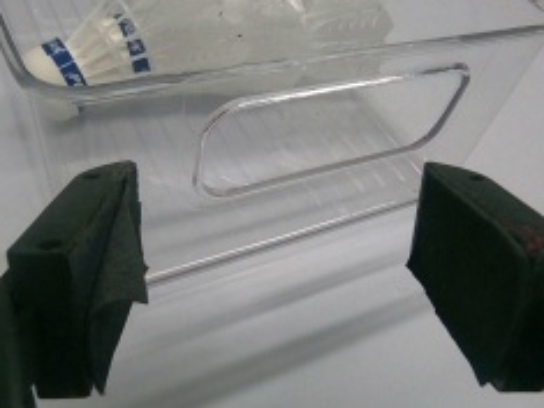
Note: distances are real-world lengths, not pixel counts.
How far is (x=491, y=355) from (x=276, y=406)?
0.234 feet

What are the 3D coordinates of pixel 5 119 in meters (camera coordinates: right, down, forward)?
(-0.103, -0.033, 0.191)

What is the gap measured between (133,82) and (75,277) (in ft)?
0.137

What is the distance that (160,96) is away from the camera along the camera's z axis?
100mm

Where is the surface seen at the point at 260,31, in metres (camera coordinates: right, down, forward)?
(-0.004, -0.064, 0.189)

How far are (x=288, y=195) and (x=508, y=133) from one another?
0.131m

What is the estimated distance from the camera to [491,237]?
0.281 feet

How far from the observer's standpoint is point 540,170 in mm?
240

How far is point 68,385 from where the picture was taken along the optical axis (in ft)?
0.250

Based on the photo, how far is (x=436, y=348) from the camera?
16.3cm

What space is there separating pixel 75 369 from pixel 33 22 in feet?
0.694

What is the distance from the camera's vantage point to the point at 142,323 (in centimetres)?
14.7

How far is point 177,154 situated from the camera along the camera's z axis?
0.388ft

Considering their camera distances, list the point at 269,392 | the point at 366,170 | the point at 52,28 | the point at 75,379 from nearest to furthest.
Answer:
the point at 75,379 → the point at 269,392 → the point at 366,170 → the point at 52,28

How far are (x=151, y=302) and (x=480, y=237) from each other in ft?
0.329

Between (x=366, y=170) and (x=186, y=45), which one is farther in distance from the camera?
(x=366, y=170)

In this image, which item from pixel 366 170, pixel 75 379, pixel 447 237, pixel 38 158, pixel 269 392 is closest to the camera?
pixel 75 379

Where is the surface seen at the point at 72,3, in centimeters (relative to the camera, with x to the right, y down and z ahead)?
(-10.0, -10.1, 25.3)

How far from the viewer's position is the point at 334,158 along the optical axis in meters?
0.214

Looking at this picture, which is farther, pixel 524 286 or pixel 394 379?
pixel 394 379

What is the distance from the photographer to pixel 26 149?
18.3 centimetres

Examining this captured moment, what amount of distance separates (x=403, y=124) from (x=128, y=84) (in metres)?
0.172
